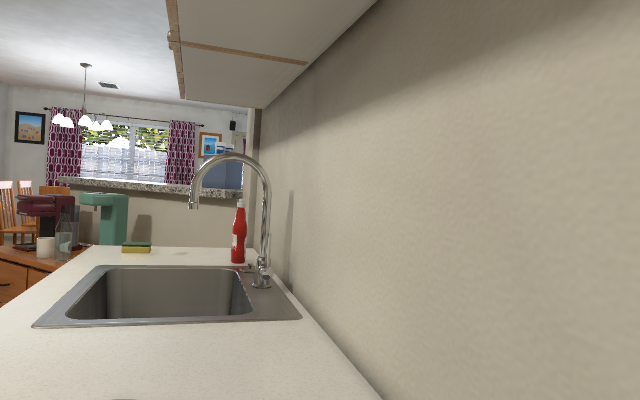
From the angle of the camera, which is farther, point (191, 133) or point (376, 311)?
point (191, 133)

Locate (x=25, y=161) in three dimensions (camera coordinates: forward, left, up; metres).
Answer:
(6.399, 4.683, 0.612)

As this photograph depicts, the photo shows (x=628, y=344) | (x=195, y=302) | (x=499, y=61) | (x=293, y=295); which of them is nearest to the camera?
(x=628, y=344)

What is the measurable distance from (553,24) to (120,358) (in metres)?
0.698

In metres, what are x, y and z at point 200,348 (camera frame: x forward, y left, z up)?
(0.681, 0.202, -0.251)

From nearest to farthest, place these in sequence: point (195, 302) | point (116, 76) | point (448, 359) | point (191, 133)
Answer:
point (448, 359), point (195, 302), point (116, 76), point (191, 133)

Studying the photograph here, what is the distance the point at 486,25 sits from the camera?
39.9cm

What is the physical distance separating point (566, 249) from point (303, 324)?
617mm

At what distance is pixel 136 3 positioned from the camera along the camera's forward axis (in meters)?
2.948

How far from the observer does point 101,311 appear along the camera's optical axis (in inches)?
43.32

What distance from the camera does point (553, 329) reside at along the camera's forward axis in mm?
308

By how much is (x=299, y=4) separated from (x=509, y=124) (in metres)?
0.456

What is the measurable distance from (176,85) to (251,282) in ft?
16.579

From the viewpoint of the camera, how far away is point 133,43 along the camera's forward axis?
3.860 meters

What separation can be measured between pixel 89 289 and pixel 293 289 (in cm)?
49.7

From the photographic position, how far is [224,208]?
1.946 meters

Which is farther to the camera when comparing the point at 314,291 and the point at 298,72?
the point at 298,72

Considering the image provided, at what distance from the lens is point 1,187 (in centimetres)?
456.3

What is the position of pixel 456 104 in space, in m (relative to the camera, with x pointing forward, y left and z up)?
(0.438, -0.149, 0.104)

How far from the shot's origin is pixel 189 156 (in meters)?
7.078

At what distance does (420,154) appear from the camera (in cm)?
50.2

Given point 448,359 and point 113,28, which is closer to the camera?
point 448,359

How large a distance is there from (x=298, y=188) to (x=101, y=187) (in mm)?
1795
